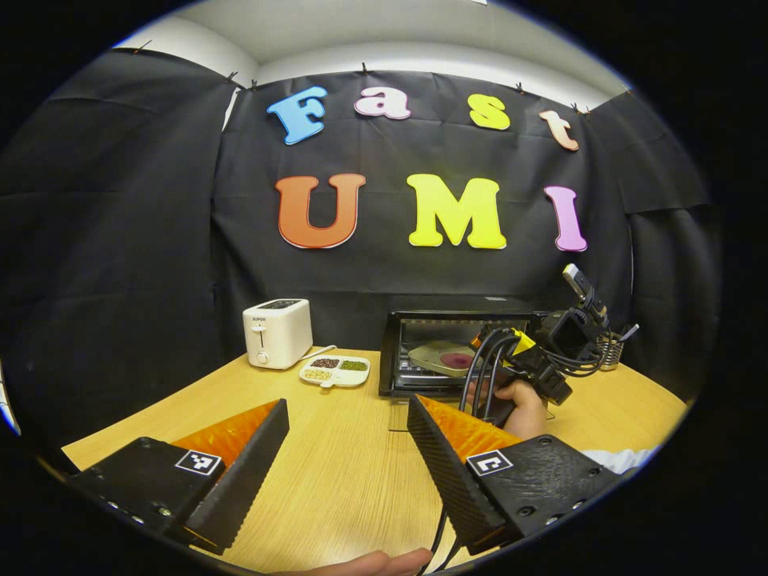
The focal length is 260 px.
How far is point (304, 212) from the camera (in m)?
0.805
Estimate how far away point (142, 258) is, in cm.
52.8
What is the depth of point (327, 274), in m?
0.811
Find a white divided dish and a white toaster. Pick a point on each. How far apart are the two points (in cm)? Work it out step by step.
White divided dish: pixel (328, 374), depth ≈ 52.9 cm
White toaster: pixel (275, 321), depth ≈ 53.6 cm
Difference across the image ≈ 17.6 cm
Depth difference = 53.6 − 52.9 = 0.7 cm
Total distance = √(difference across the image² + depth difference²) = √(17.6² + 0.7²) = 17.6 cm
